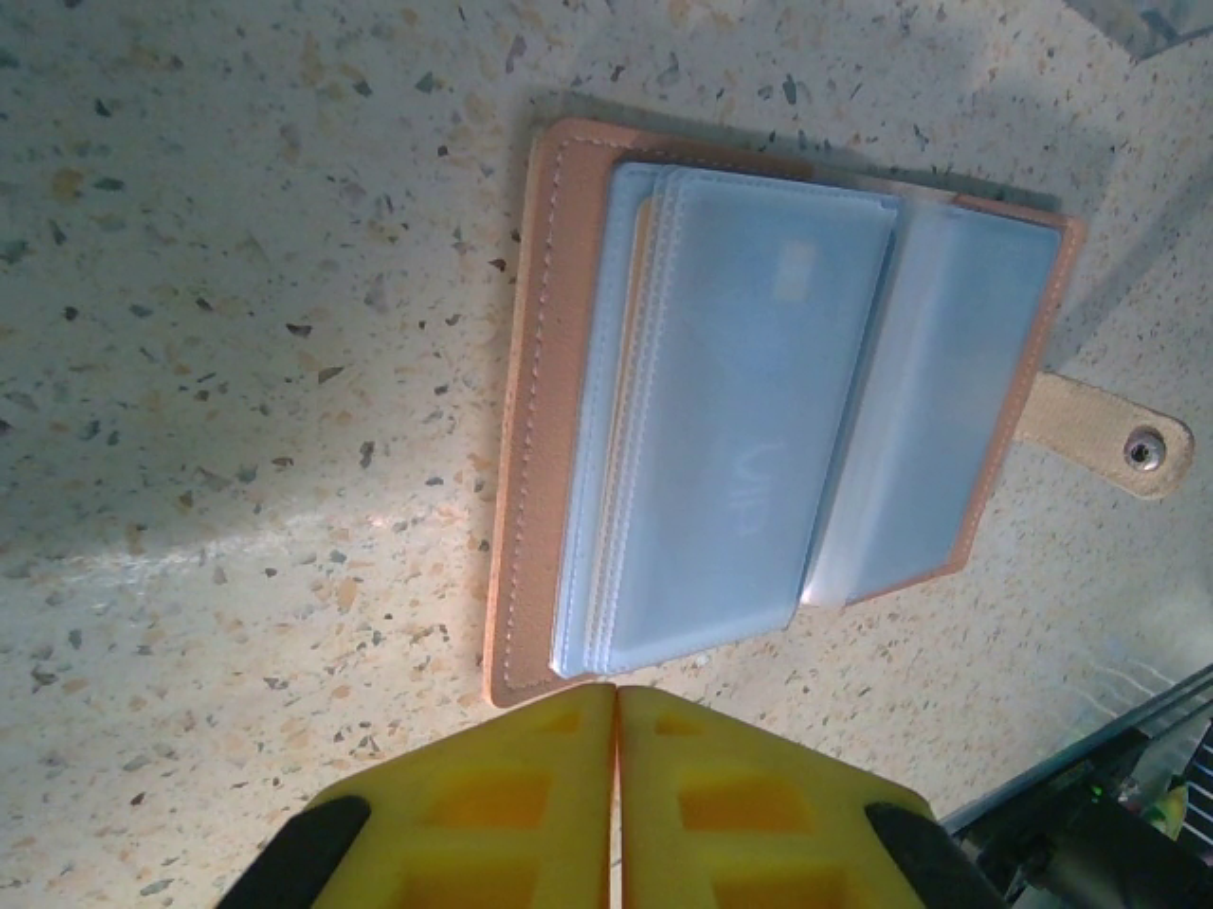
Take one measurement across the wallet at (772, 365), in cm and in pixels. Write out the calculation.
Actual span ≈ 9.8 cm
Edges: (717, 644), (812, 168)
Span in pixels = √((812 - 717)² + (644 - 168)²) = 485 px
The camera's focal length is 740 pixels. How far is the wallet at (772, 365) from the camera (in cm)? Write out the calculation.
Distance = focal length × actual span / span in pixels = 740 × 9.8 / 485 = 15.0 cm
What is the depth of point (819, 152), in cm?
14.1
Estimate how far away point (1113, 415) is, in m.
0.19
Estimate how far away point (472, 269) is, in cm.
11.2
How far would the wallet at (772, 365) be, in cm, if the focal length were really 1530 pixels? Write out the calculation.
Distance = focal length × actual span / span in pixels = 1530 × 9.8 / 485 = 30.9 cm
